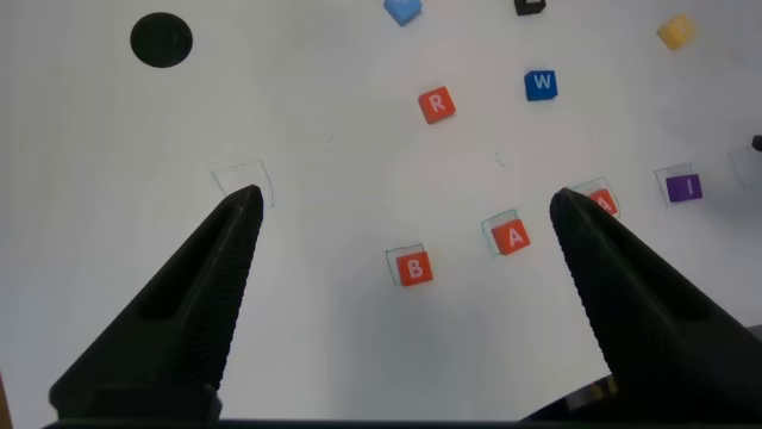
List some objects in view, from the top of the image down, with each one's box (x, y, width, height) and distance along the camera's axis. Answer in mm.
yellow cube: [658, 14, 37, 36], 463 mm
blue letter cube: [524, 70, 34, 31], 426 mm
red letter cube: [419, 87, 37, 37], 404 mm
purple letter cube: [666, 174, 36, 29], 443 mm
red letter cube: [589, 188, 29, 28], 425 mm
red letter cube: [492, 219, 39, 36], 404 mm
red letter cube: [396, 251, 37, 35], 383 mm

